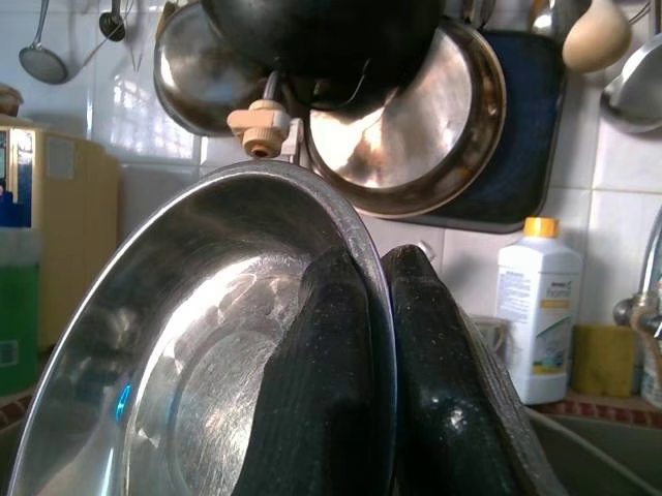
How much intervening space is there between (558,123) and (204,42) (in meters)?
0.457

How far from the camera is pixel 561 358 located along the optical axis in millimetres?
507

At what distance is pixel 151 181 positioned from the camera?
673 millimetres

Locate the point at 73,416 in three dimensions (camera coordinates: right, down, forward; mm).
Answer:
(-103, 71, 167)

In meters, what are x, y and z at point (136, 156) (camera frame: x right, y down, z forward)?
(-0.317, -0.138, 0.676)

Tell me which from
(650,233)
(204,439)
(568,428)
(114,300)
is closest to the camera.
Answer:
(204,439)

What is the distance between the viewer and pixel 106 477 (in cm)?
16.4

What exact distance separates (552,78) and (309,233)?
518mm

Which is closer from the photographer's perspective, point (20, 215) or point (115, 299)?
point (115, 299)

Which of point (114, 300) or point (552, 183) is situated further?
point (552, 183)

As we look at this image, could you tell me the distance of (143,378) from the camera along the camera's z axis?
18.0 centimetres

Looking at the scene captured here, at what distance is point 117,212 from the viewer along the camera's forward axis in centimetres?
67.4

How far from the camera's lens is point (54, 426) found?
0.162m

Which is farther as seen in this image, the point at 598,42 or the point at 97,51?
the point at 97,51

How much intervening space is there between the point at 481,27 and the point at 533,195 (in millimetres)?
229

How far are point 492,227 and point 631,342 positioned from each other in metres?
0.230

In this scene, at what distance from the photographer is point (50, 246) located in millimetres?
509

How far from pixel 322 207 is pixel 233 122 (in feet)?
1.185

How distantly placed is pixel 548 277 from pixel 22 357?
1.936 ft

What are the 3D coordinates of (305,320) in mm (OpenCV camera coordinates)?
(-4, 13, 68)

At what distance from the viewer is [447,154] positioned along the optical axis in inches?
19.66

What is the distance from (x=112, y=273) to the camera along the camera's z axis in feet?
0.565

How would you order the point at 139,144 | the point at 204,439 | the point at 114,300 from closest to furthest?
1. the point at 204,439
2. the point at 114,300
3. the point at 139,144
